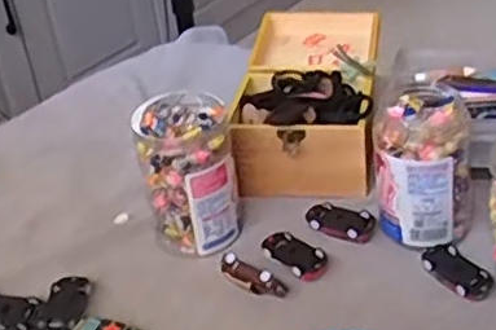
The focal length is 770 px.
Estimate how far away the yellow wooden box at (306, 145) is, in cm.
84.4
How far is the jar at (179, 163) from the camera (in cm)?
69.6
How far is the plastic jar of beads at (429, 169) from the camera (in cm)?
67.9
